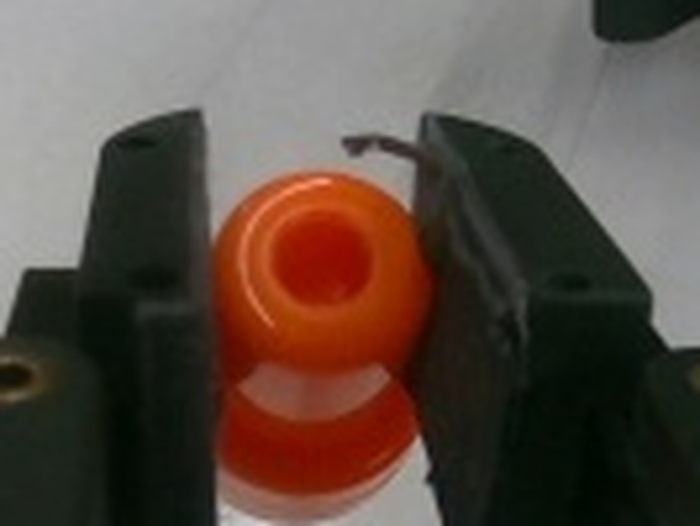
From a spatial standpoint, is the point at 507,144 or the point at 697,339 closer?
the point at 507,144

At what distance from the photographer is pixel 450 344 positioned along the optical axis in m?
0.10

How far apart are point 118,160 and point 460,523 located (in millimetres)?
44

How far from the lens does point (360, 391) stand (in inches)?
4.21

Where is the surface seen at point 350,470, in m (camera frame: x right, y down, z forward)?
(0.000, 0.020, 0.110)

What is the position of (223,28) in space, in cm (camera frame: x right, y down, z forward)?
(-3.4, -6.2, 30.7)

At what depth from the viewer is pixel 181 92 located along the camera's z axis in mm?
287

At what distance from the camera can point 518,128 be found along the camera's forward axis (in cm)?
30.8

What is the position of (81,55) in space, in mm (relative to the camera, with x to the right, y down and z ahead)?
(-68, -53, 287)

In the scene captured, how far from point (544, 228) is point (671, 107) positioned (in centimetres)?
24.8

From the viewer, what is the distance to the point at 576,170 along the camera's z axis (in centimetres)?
30.1

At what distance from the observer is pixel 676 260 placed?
0.947 ft

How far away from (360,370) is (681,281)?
0.20 m

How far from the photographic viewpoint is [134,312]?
0.264 ft

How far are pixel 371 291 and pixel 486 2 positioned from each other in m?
0.25

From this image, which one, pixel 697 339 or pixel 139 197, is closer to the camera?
pixel 139 197

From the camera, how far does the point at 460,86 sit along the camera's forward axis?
12.36 inches

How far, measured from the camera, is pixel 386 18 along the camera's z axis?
0.33 m

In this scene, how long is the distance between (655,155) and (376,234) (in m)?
0.22
